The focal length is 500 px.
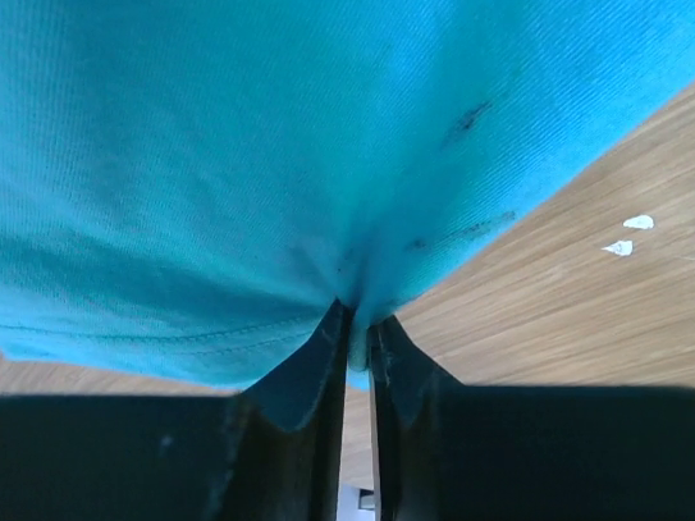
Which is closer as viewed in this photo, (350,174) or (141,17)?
(141,17)

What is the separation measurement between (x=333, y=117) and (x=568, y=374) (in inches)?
5.91

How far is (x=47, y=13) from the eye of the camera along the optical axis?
79mm

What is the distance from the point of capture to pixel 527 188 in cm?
9.9

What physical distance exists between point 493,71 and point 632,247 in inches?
2.59

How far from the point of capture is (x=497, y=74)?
0.079 metres

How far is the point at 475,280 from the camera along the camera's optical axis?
135 mm

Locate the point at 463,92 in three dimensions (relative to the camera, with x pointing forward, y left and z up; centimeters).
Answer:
(8.3, -2.0, 2.8)

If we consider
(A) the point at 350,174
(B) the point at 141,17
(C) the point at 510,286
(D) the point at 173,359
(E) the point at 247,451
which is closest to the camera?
(E) the point at 247,451

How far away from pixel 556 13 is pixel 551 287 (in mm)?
83

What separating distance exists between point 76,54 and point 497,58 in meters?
0.069

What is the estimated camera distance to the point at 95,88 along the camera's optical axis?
9.0 cm

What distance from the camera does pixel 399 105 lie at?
8.7cm

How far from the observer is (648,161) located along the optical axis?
0.093m

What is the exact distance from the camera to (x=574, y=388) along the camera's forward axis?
34mm

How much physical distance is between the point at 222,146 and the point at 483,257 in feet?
0.223

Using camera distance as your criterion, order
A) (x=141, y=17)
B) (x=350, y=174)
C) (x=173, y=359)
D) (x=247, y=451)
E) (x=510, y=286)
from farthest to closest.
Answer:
(x=173, y=359) > (x=510, y=286) > (x=350, y=174) > (x=141, y=17) > (x=247, y=451)

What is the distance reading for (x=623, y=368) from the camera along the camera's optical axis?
0.181 metres

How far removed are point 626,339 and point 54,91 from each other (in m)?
0.170

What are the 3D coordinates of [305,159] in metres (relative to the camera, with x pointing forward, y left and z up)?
(0.100, 0.008, 0.020)

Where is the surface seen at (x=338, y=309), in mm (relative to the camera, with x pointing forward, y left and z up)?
(131, 2, -13)

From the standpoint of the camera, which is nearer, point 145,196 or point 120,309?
point 145,196

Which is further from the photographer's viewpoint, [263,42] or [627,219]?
[627,219]
